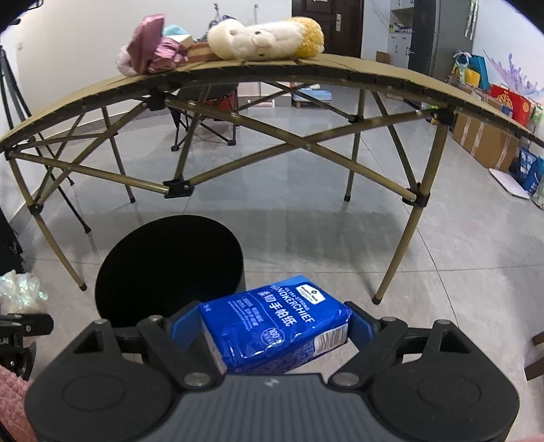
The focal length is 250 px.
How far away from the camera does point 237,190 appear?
36.61 inches

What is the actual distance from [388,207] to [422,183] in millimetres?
546

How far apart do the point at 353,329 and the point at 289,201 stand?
2.593 ft

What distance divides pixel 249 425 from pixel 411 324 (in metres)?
0.632

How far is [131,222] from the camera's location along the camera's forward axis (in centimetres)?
80.9

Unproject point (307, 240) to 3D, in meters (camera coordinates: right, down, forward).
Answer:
(0.101, -0.016, 0.747)

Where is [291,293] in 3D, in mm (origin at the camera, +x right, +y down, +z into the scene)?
(9, 25, 129)

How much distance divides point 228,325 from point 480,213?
1266 mm

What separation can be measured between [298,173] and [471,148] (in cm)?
153.2

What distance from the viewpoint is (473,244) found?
0.741m

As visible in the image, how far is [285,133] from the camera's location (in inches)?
12.09

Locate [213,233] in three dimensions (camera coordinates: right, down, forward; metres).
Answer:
(-0.095, -0.019, 0.391)

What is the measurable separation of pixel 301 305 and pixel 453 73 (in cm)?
284.5

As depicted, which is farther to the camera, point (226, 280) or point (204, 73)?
point (226, 280)

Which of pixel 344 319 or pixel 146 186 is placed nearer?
pixel 344 319

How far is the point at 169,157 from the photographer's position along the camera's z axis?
1161mm

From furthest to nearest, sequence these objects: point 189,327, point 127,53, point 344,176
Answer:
point 344,176 → point 127,53 → point 189,327

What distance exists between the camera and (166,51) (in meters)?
0.191

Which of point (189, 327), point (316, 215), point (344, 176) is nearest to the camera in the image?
point (189, 327)

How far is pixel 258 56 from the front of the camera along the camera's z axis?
226mm

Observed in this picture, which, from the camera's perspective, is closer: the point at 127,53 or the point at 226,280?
the point at 127,53

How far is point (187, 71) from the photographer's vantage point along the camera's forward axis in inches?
7.87

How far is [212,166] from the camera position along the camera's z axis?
1.068m
